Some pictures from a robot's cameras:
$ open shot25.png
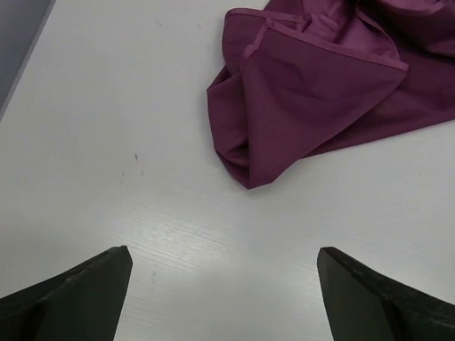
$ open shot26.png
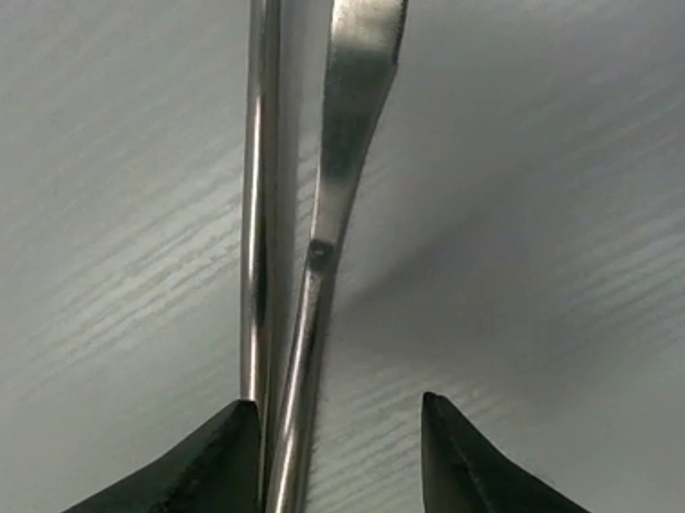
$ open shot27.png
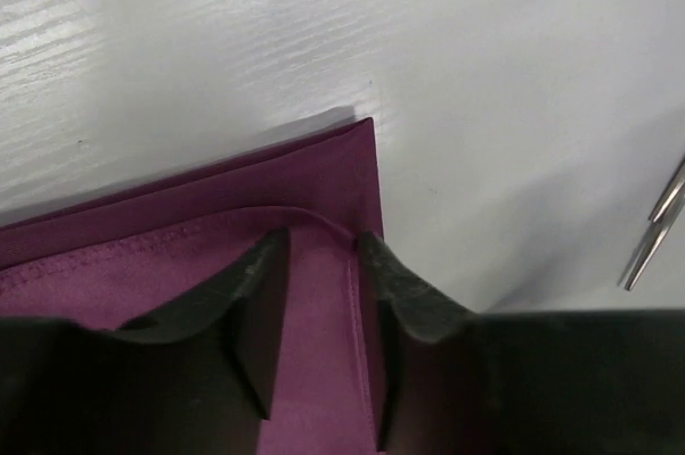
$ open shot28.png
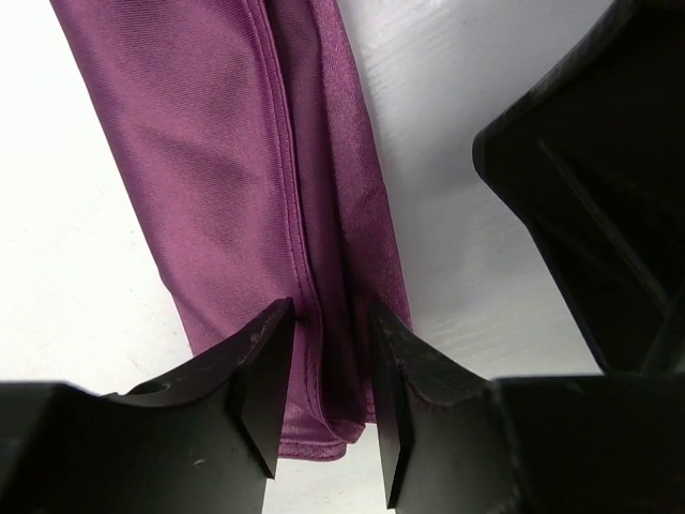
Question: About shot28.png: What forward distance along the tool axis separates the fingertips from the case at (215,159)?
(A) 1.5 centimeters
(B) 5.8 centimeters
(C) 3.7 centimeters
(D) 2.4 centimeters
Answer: C

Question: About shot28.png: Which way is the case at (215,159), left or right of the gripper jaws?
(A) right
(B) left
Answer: B

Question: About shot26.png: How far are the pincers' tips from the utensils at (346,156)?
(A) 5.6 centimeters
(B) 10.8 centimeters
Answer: A

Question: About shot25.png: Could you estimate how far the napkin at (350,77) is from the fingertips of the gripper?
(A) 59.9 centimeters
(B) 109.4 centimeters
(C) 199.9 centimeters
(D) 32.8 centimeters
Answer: D

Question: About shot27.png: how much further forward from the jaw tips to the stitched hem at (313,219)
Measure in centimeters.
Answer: 2.0 centimeters

